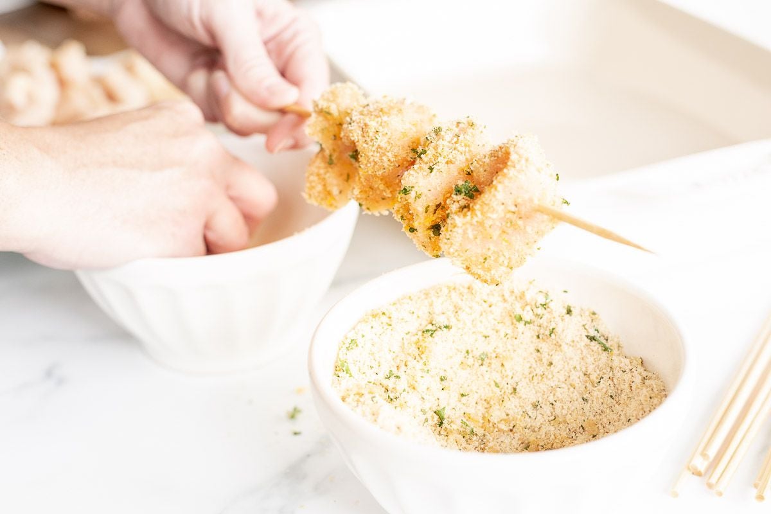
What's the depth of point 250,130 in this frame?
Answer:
Its depth is about 70.3 centimetres.
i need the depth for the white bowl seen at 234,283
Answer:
56.3 centimetres, roughly.
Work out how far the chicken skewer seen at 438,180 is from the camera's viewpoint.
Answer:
Somewhere near 48.6 centimetres.
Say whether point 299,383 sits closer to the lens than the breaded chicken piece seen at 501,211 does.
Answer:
no
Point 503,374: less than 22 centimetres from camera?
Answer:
no
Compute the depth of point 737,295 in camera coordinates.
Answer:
Looks like 62.8 centimetres.
